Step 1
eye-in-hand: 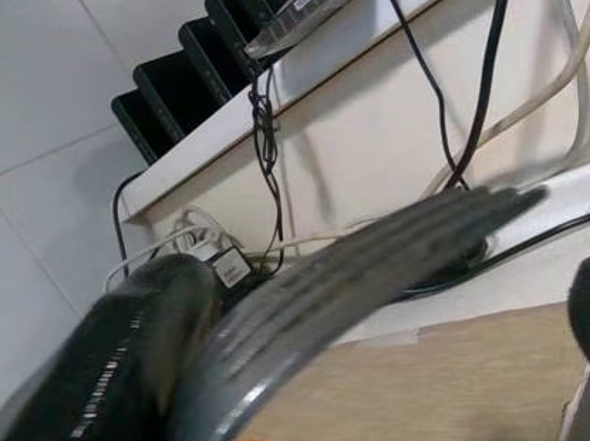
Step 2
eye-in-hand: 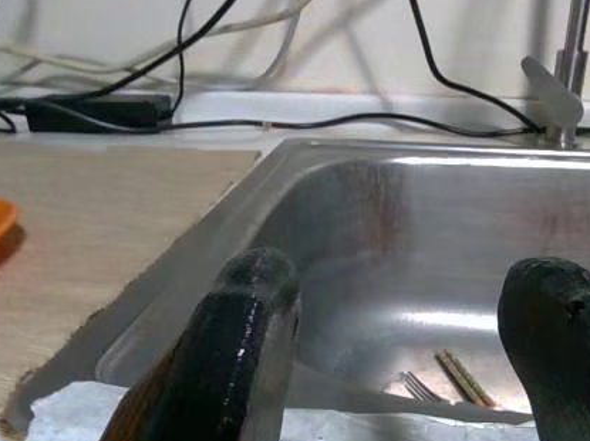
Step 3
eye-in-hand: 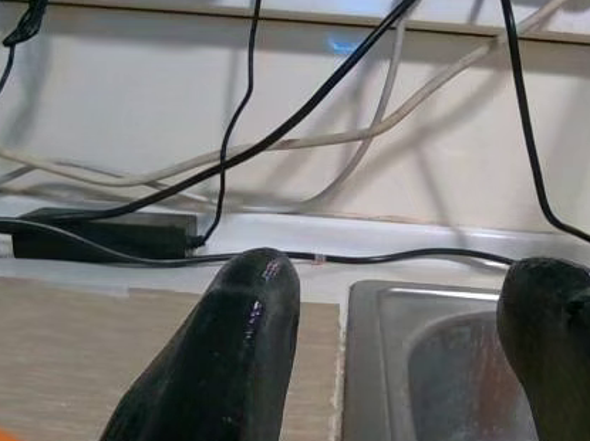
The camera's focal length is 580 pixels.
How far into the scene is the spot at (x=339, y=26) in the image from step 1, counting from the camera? The spot at (x=339, y=26) in the image from step 1 sits 46.2 centimeters from the camera.
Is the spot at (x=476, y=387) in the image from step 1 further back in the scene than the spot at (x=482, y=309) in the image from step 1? No
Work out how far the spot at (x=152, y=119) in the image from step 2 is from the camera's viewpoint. From the lens, the spot at (x=152, y=119) in the image from step 2 is about 59.5 centimeters away.
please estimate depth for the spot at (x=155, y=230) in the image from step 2 The spot at (x=155, y=230) in the image from step 2 lies at roughly 33.0 centimeters from the camera.
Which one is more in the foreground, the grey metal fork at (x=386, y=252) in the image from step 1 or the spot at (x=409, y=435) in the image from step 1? Weighing the grey metal fork at (x=386, y=252) in the image from step 1 against the spot at (x=409, y=435) in the image from step 1 for camera distance, the nearer is the grey metal fork at (x=386, y=252) in the image from step 1.
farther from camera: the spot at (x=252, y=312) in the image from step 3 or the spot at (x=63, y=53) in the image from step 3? Of the spot at (x=252, y=312) in the image from step 3 and the spot at (x=63, y=53) in the image from step 3, the one with the larger depth is the spot at (x=63, y=53) in the image from step 3.
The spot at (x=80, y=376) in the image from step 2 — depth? The distance between the lens and the spot at (x=80, y=376) in the image from step 2 is 18.6 centimeters.
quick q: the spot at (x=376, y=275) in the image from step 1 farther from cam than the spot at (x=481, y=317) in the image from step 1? No
